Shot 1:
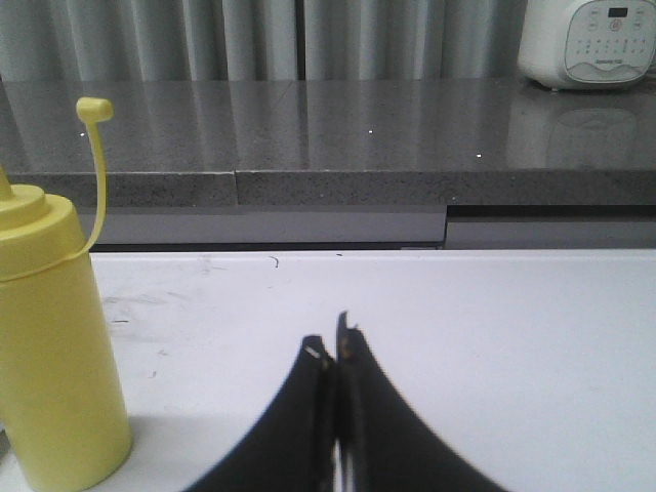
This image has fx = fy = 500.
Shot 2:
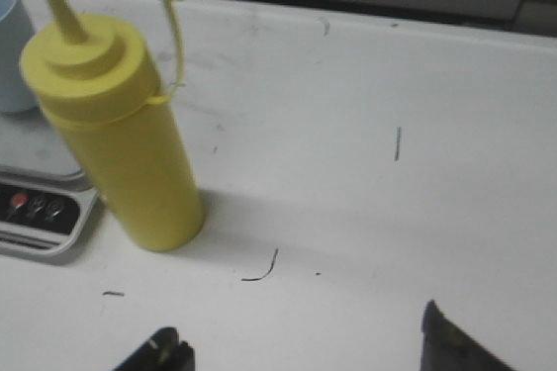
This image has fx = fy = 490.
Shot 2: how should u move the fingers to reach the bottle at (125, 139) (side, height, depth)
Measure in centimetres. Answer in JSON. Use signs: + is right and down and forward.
{"right_cm": -9.3, "down_cm": -2.3, "forward_cm": 15.8}
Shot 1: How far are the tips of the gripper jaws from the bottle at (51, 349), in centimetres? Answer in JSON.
{"result_cm": 19.7}
